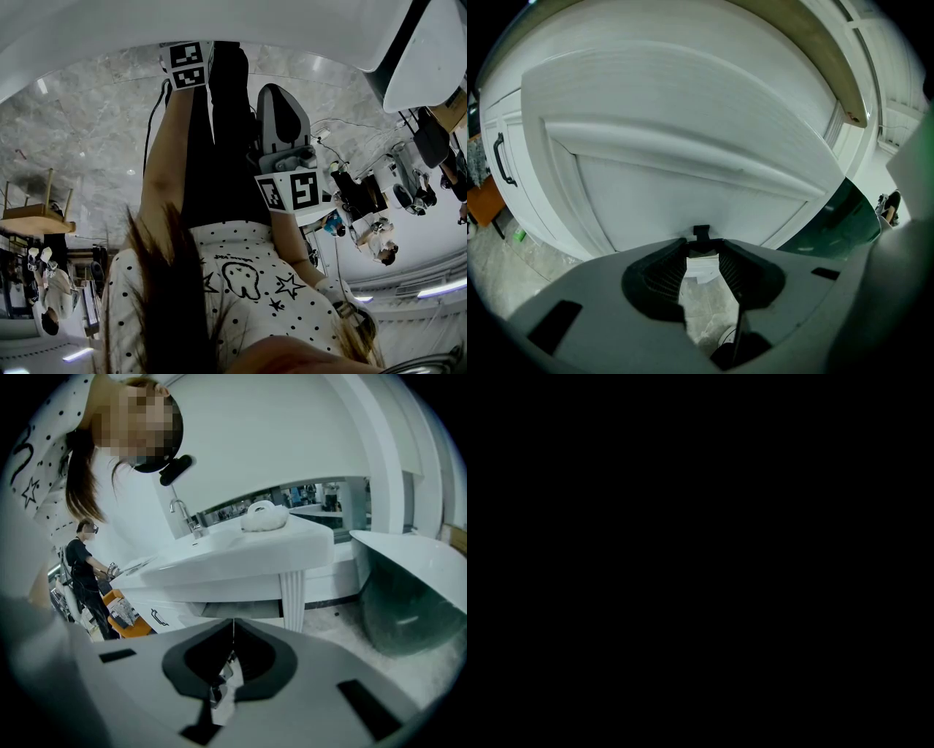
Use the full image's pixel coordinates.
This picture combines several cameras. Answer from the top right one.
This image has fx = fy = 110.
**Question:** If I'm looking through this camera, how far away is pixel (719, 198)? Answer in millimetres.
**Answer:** about 90 mm

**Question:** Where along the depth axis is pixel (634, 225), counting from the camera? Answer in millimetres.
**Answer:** about 100 mm

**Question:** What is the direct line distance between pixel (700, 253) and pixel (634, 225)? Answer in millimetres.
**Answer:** about 73 mm

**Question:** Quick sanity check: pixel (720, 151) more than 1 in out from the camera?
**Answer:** yes

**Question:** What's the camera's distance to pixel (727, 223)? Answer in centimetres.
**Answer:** about 10.8 cm

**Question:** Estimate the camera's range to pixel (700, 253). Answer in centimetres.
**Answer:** about 9.3 cm

